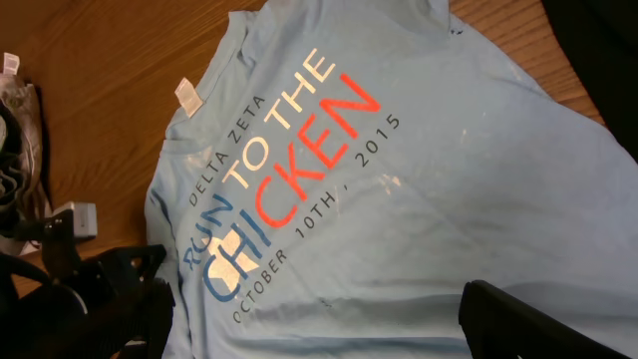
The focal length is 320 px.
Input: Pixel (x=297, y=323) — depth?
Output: about 0.368 m
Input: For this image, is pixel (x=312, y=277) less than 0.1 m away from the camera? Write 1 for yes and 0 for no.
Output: 0
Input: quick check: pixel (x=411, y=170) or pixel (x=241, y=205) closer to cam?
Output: pixel (x=411, y=170)
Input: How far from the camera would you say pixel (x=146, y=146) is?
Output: about 0.444 m
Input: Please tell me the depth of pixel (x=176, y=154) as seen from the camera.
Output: about 0.425 m
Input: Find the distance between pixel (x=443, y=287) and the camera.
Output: about 0.309 m
